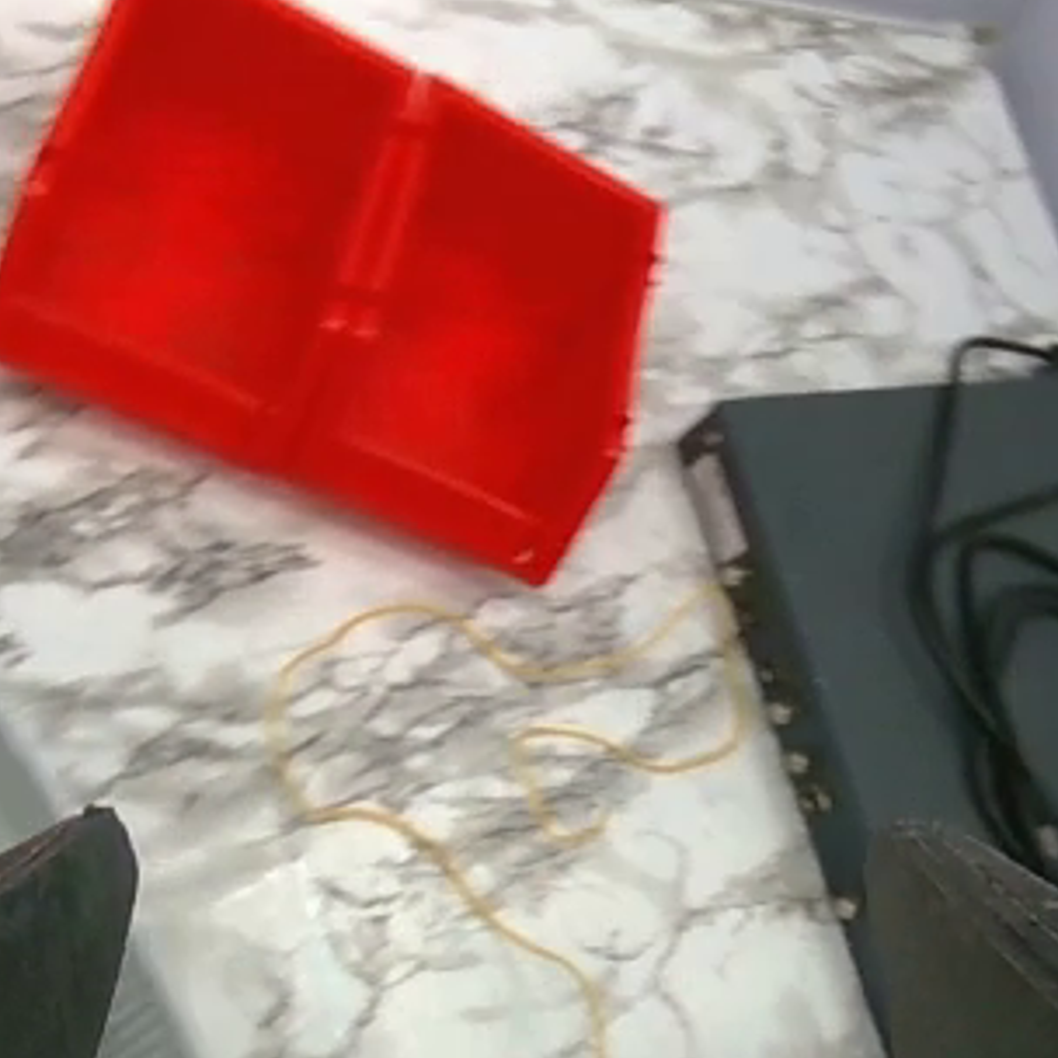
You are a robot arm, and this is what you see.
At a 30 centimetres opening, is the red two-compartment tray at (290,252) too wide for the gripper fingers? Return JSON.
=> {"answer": false}
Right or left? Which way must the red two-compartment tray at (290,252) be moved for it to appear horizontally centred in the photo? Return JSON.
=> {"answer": "right"}
